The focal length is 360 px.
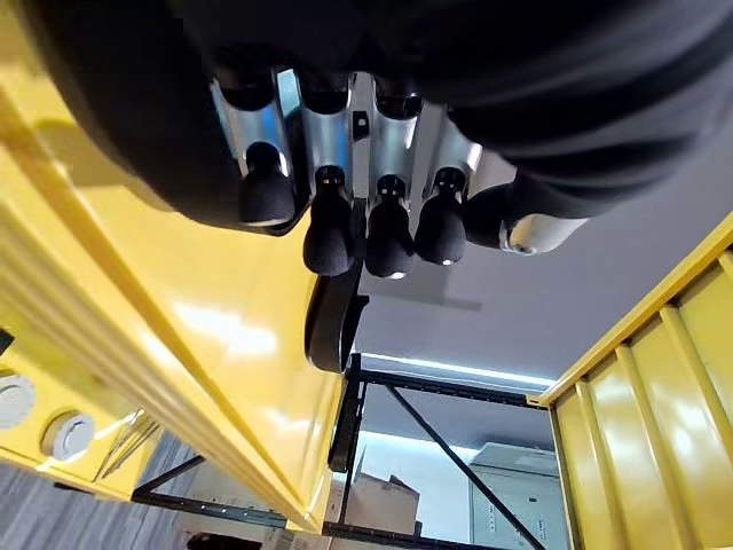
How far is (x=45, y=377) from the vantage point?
60.4 centimetres

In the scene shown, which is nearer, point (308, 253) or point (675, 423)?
point (308, 253)

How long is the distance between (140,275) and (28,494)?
1.06 m

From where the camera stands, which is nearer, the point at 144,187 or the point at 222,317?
the point at 144,187

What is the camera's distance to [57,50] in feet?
0.33

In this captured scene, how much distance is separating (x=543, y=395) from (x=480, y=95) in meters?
1.34

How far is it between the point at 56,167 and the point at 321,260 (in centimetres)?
8.5

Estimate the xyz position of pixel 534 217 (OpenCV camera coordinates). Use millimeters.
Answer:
(42, -20, 94)

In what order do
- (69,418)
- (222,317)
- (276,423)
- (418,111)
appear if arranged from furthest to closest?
(69,418) > (276,423) > (222,317) > (418,111)

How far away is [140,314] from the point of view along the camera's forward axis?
0.515ft

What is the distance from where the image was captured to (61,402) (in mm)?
646

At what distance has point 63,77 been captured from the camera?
0.10 m

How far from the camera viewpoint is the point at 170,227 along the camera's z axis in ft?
0.54

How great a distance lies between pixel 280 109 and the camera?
0.10m

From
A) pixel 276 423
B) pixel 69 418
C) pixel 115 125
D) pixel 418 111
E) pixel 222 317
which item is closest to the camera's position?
pixel 418 111

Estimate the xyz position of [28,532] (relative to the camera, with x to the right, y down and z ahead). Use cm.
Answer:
(-80.0, 55.8, 80.9)

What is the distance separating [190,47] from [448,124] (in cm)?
11.8

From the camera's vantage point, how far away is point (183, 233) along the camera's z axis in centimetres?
17.5

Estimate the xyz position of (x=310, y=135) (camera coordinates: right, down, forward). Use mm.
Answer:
(-18, -45, 104)

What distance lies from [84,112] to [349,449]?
0.84 m

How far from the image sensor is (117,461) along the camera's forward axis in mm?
823

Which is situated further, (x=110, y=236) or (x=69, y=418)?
(x=69, y=418)

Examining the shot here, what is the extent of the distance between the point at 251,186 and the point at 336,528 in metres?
1.16
